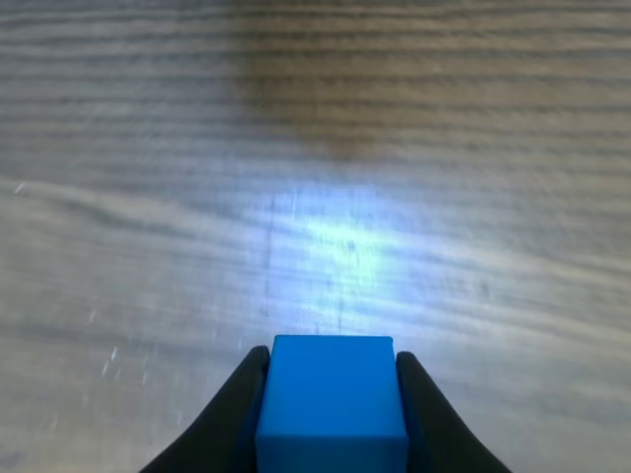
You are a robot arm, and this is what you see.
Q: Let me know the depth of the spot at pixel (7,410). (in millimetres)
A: 233 millimetres
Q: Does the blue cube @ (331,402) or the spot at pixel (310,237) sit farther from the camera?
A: the spot at pixel (310,237)
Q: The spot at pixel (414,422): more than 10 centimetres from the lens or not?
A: no
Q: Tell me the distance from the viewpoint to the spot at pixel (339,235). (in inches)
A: 7.4 inches
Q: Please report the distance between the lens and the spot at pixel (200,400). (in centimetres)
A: 22.3 centimetres
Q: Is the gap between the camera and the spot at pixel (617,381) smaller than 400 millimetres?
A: yes
